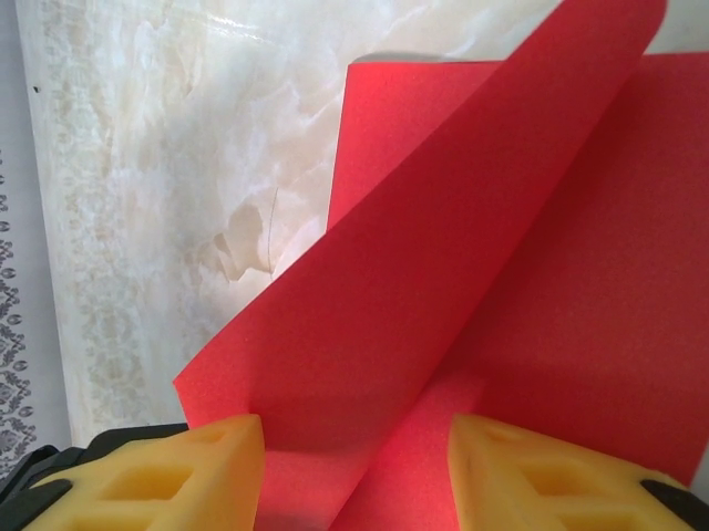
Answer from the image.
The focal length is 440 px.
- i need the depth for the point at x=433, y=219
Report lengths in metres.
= 0.08
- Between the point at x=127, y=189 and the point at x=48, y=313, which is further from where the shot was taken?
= point at x=48, y=313
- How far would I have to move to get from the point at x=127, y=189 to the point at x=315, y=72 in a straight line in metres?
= 0.19
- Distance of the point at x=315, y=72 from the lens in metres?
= 0.12
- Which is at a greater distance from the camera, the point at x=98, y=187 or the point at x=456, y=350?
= point at x=98, y=187
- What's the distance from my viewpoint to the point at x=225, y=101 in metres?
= 0.16
